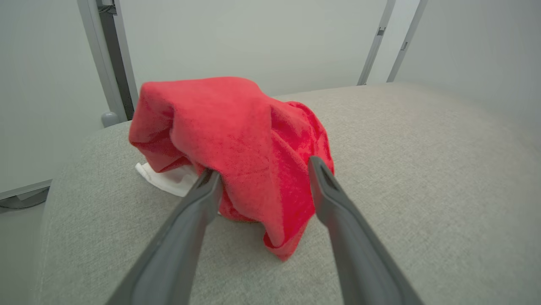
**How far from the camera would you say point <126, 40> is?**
approximately 18.8 in

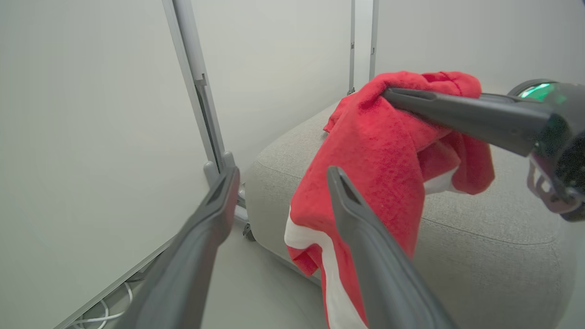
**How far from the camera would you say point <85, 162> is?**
approximately 18.7 in

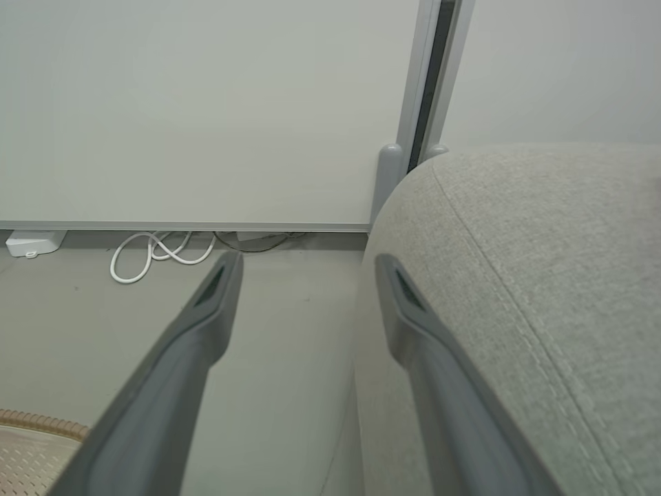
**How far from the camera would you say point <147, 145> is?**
approximately 21.7 in

